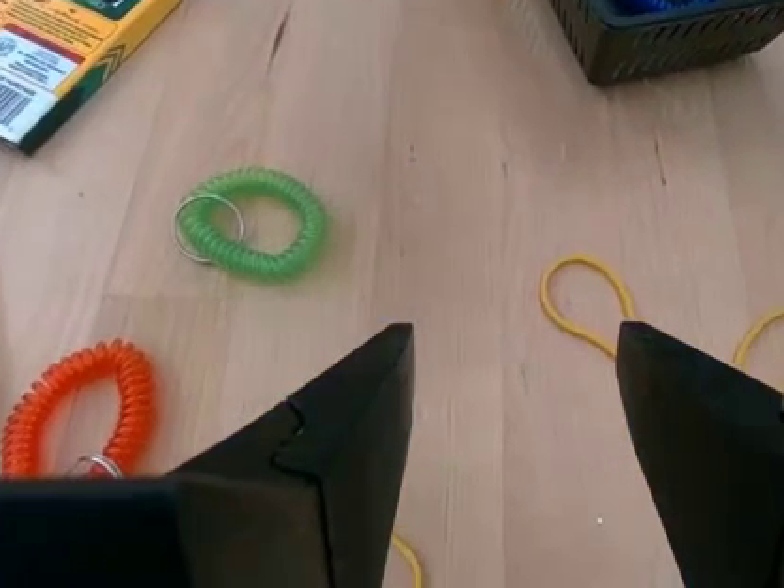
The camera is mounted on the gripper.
Query: How far ahead of the fingertips, along the gripper's axis, is the orange coil at (115, 359) in cm? Leave out the unit.
Result: 7.5
Query: can u tell if the green coil at (249, 183) is left or right of gripper
Result: left
Query: If the end effector wanted to touch the yellow crayon box at (6, 59), how should it shift along each of its own axes in cm?
Result: 19.2 to the left, 4.0 up and 15.3 forward
Query: How far away does the green coil at (249, 183) sit from the point where this was shot in cm? Leave out the unit.
Result: 23.1
Query: Gripper vs the orange coil at (115, 359) in the camera picture: move up or move down to point straight at it?
Result: down
Query: Would you say the orange coil at (115, 359) is left or right of the gripper?
Result: left
